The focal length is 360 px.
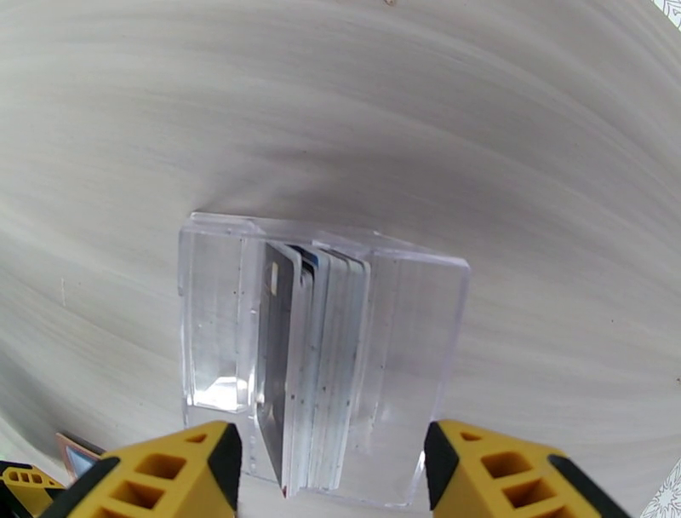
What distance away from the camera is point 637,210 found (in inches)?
6.29

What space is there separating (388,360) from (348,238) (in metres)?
0.064

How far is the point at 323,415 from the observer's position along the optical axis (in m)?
0.106

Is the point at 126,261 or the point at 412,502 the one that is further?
the point at 412,502

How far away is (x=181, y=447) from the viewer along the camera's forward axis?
0.071 m

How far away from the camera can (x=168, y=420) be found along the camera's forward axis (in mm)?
182

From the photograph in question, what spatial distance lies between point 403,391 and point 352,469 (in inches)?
2.35

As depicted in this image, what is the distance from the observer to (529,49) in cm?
14.8

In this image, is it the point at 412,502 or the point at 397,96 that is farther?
the point at 412,502

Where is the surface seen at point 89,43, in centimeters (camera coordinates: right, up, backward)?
(-16.0, 14.1, -14.7)

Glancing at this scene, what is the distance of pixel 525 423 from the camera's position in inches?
7.04

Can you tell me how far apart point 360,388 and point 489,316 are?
0.247 feet

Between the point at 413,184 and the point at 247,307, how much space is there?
3.85 inches

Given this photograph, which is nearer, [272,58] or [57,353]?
[272,58]

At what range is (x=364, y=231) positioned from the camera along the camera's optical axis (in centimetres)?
16.4

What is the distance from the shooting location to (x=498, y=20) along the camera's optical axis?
0.146 meters

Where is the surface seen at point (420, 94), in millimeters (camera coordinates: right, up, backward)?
(39, 81, -154)
